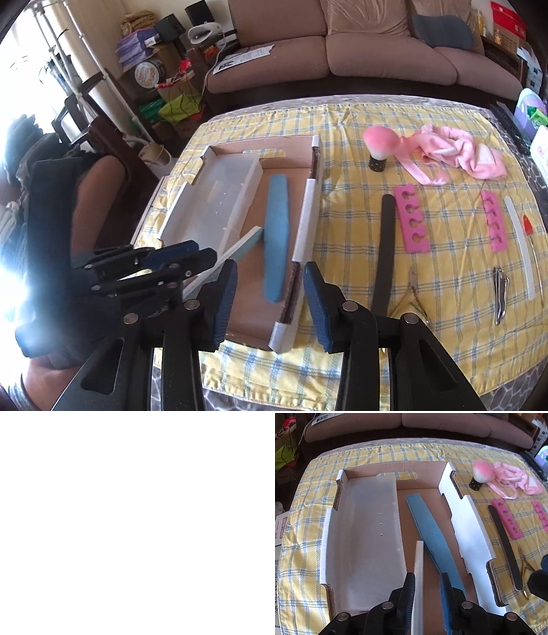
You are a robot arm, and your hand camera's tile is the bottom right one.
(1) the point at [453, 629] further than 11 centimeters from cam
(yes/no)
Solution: no
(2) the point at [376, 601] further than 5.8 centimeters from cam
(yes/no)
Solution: yes
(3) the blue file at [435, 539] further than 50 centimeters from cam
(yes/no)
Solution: no
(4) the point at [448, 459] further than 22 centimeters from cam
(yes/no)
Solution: yes
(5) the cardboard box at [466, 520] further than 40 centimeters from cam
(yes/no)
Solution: no
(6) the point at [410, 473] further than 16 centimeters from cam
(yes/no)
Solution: yes
